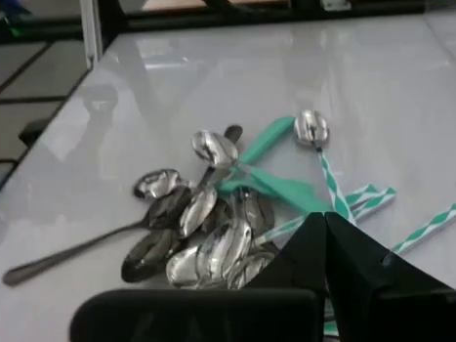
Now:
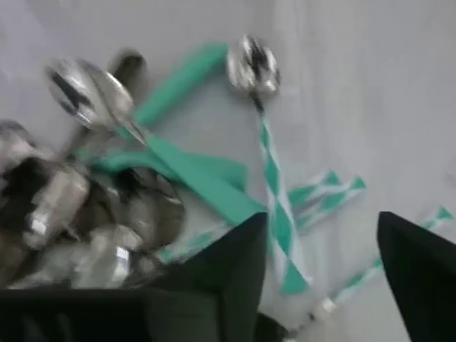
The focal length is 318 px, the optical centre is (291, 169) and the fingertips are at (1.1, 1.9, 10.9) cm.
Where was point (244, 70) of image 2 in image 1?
[306, 129]
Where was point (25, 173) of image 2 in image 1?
[177, 196]
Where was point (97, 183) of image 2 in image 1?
[220, 198]
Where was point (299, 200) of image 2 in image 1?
[351, 202]
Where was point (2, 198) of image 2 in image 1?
[164, 211]
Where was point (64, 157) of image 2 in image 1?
[199, 186]
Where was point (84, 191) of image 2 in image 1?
[212, 202]
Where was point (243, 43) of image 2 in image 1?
[305, 114]
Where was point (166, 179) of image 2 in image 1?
[262, 193]
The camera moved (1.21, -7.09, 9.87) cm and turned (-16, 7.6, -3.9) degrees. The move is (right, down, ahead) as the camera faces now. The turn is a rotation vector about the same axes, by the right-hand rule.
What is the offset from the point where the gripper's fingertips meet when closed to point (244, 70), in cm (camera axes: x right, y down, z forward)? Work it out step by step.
Same point in image 1: (306, 129)
Lens distortion: small
Without the rotation = (306, 129) rotated by (16, -7.6, 3.9) degrees = (269, 32)
Shift in y = 32 - 70 = -38 px
Pixels from centre = 32 - 169 = -137 px
Depth = (focal length * move down - pixels from centre * move ahead) / shift = (318 * (-7.09) - (-137) * 9.87) / (-38) = (-2254.62 - (-1352.19)) / (-38) = -902.43 / (-38) = 23.7 cm
Right of the camera = (x - centre x) * depth / focal length = (244 - 291) * 23.7 / 318 = -3.5 cm
Down from the camera = (y - centre y) * depth / focal length = (70 - 169) * 23.7 / 318 = -7.4 cm
From the fingertips = (right, down, depth) - fingertips = (-3.5, -7.4, 23.7) - (1.1, 1.9, 10.9) = (-4.6, -9.3, 12.8) cm
Between the fingers? no
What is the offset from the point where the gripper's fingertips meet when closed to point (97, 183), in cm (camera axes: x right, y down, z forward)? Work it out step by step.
Same point in image 1: (220, 198)
Lens distortion: small
Without the rotation = (220, 198) rotated by (16, -7.6, 3.9) degrees = (173, 101)
Shift in y = 101 - 183 = -82 px
Pixels from centre = 101 - 169 = -68 px
Depth = (focal length * move down - pixels from centre * move ahead) / shift = (318 * (-7.09) - (-68) * 9.87) / (-82) = (-2254.62 - (-671.16)) / (-82) = -1583.46 / (-82) = 19.3 cm
Right of the camera = (x - centre x) * depth / focal length = (97 - 291) * 19.3 / 318 = -11.8 cm
Down from the camera = (y - centre y) * depth / focal length = (183 - 169) * 19.3 / 318 = 0.8 cm
From the fingertips = (right, down, depth) - fingertips = (-11.8, 0.8, 19.3) - (1.1, 1.9, 10.9) = (-12.9, -1.1, 8.4) cm
Between the fingers? no
